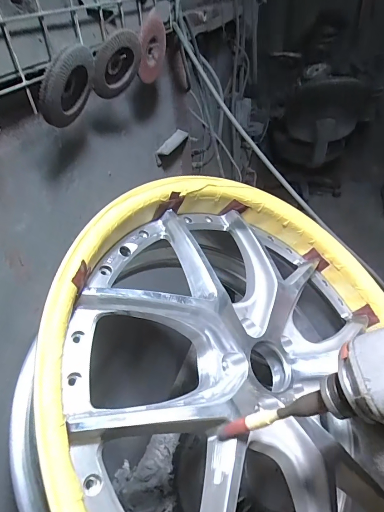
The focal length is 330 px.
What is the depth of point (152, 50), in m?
0.547
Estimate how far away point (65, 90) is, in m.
0.396
